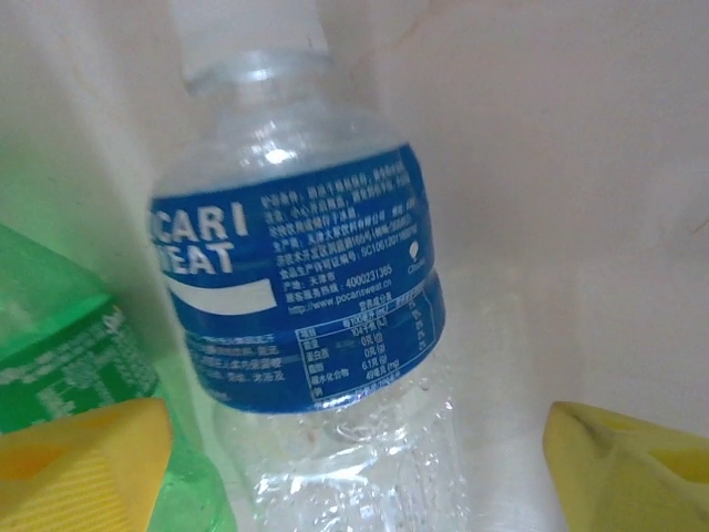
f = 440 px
Adding atmospheric haze in post, where far objects fade toward gray, which of the white cap near (x=217, y=30) or the blue-capped bottle near (x=291, y=222) would keep more of its original color? Answer: The blue-capped bottle.
Measuring distance in pixels from the image's bottom edge, which of the white cap near (x=217, y=30) or the blue-capped bottle near (x=291, y=222) is closer? Answer: The blue-capped bottle.
Which fits the blank to make this true, farther from or closer to: 'the white cap near (x=217, y=30) is ___ the camera than the blue-capped bottle near (x=291, y=222)'? Answer: Farther from.
